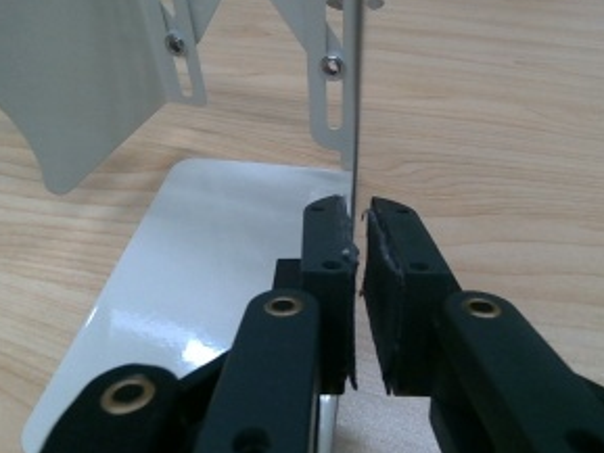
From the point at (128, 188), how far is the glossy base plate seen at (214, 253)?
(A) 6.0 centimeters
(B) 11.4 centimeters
A
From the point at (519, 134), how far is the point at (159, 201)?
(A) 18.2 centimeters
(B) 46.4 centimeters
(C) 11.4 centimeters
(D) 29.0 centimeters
A
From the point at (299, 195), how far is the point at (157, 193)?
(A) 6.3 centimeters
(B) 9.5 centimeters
A
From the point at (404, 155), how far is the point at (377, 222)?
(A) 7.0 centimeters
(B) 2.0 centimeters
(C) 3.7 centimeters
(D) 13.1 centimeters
D
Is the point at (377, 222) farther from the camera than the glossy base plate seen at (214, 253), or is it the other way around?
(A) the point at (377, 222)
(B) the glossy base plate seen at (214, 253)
B
